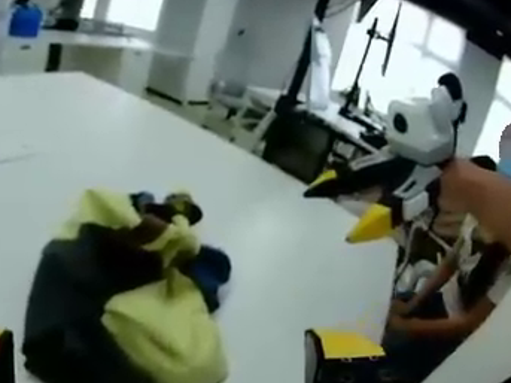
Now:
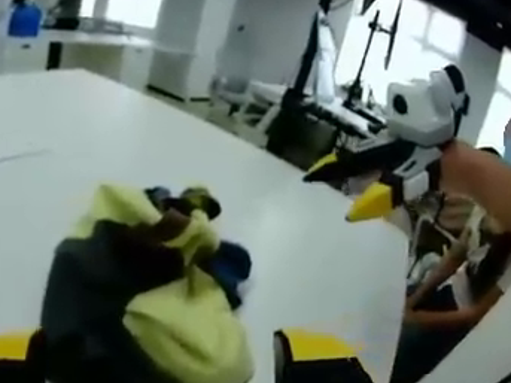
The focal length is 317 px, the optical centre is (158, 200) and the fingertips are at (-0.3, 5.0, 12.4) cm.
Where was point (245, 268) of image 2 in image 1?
[224, 272]
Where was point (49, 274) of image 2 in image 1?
[36, 274]
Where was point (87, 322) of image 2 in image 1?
[68, 320]
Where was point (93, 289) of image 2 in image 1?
[75, 289]
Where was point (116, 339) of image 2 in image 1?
[94, 335]
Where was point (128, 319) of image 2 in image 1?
[107, 318]
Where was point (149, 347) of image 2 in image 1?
[125, 345]
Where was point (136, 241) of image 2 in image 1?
[120, 244]
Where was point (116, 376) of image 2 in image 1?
[94, 371]
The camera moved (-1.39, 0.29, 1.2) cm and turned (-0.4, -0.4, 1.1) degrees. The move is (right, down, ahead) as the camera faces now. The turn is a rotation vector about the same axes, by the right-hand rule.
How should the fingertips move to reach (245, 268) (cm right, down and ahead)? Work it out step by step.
Match in image 1: (224, 272)
Lens distortion: small
With the camera's turn undone = (224, 272) rotated by (0.4, 0.4, -1.1) degrees = (228, 268)
Shift in x = 228 − 245 = -17 px
Pixels from centre = 228 − 158 = 70 px
Depth = (focal length × move right − pixels from centre × move ahead) / shift = (317 × (-1.39) − 70 × 1.2) / (-17) = (-440.63 − 84) / (-17) = -524.63 / (-17) = 30.9 cm
Right of the camera ≈ 8.9 cm
Down from the camera ≈ 7.0 cm
From the fingertips = (right, down, depth) − fingertips = (8.9, 7.0, 30.9) − (-0.3, 5.0, 12.4) = (9.2, 2.0, 18.5) cm
If I closed now, would that point be between the fingertips? no
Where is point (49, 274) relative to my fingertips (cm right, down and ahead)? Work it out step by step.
Match in image 1: (36, 274)
Lens distortion: too large to triangulate
Depth by eye ≈ 25.5 cm
Right of the camera ≈ -9.3 cm
Down from the camera ≈ 6.4 cm
From the fingertips = (right, down, depth) − fingertips = (-9.3, 6.4, 25.5) − (-0.3, 5.0, 12.4) = (-9.0, 1.4, 13.1) cm
If I closed now, would that point be between the fingertips? no
